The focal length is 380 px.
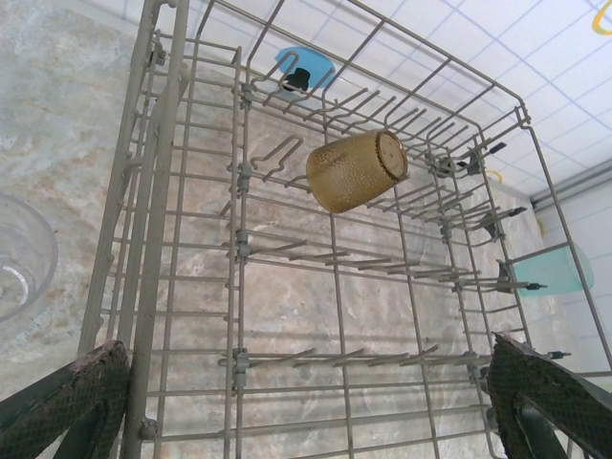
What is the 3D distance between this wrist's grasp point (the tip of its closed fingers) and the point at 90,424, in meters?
0.05

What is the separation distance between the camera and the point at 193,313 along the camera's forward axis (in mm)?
338

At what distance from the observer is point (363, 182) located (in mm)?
348

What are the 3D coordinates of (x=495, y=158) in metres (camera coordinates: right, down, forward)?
(0.369, -0.141, 0.720)

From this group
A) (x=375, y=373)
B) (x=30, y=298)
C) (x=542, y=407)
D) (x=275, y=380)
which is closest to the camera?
(x=542, y=407)

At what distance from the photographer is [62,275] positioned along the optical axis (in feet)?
0.99

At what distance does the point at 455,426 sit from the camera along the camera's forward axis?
17.78 inches

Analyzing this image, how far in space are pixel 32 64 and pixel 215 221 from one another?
0.746ft

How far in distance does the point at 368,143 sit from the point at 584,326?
2.158 feet

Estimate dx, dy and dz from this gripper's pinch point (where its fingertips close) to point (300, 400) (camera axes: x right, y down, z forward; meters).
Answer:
(-0.005, 0.132, 0.270)

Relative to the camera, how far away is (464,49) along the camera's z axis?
19.80 inches

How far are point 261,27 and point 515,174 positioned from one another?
594mm

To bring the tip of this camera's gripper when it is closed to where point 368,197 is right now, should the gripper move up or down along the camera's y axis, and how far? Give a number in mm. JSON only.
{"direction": "up", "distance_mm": 65}

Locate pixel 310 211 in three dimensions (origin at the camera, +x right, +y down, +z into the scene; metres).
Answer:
(0.007, -0.024, 0.462)

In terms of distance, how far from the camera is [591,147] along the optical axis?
0.69 meters

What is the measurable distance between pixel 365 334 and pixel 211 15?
424mm

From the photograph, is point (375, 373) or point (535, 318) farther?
point (535, 318)

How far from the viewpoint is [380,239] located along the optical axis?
0.51 m

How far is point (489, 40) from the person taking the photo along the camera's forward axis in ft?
1.61

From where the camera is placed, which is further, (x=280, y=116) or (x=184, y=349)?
(x=280, y=116)

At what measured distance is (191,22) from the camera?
0.46 m

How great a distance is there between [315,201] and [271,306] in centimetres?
15.2

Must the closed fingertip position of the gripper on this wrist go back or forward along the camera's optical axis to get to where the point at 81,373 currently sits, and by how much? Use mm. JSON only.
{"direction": "back", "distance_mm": 20}

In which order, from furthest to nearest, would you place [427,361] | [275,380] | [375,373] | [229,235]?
[427,361] > [375,373] > [229,235] > [275,380]

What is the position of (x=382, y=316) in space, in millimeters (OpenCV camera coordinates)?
(94, 104, 458)

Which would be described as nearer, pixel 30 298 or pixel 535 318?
pixel 30 298

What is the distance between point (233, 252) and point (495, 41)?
0.44m
